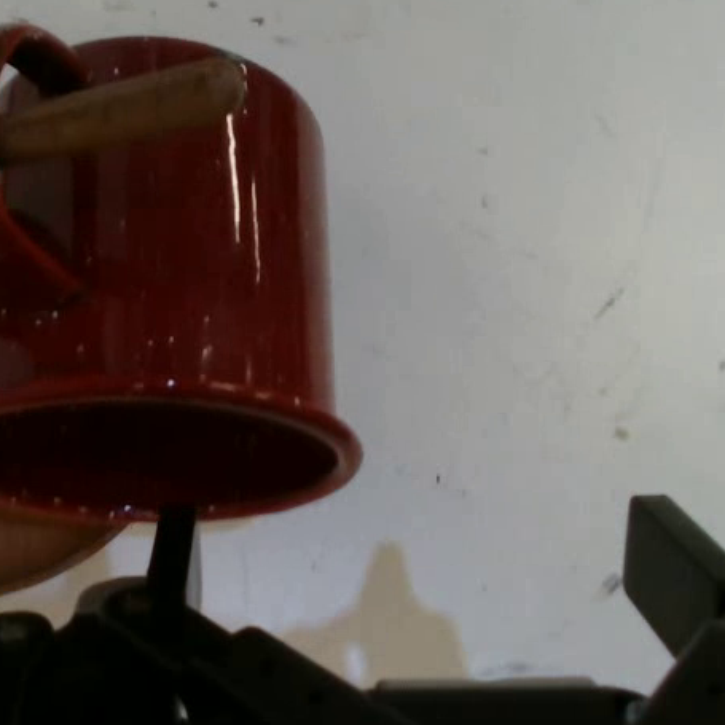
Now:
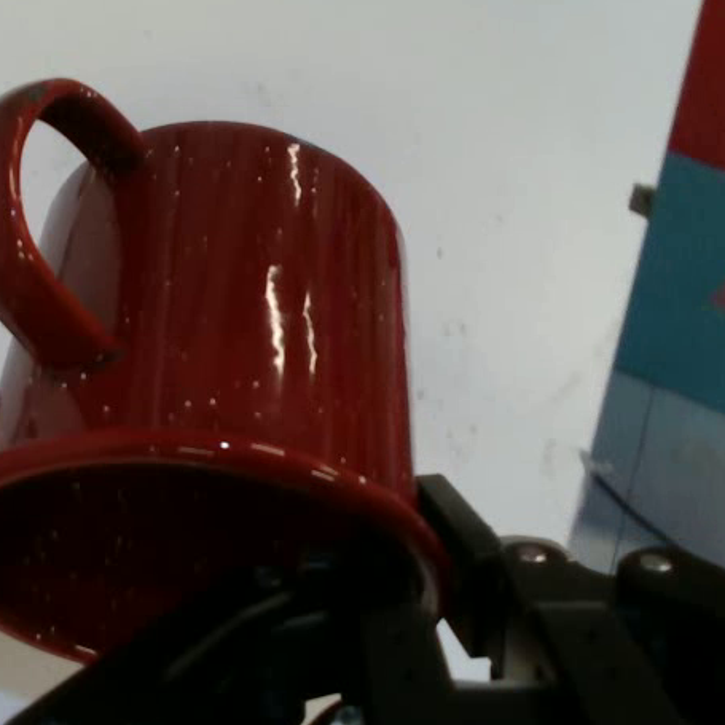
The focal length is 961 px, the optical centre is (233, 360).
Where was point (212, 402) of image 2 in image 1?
moved
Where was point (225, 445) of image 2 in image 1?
moved
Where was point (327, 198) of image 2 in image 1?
moved
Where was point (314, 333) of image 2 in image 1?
moved
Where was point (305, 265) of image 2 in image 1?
moved
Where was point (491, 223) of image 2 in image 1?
out of view
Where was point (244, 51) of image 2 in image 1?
out of view
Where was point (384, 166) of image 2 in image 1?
[707, 98]
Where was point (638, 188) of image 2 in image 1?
out of view
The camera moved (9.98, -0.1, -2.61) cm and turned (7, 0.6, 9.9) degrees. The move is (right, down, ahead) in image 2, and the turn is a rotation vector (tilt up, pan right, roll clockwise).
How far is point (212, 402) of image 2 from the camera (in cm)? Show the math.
Same point in image 1: it moved, so can't triangulate
Depth ≈ 13.2 cm
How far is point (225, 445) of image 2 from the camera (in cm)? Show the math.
Same point in image 1: it moved, so can't triangulate
Depth ≈ 12.6 cm
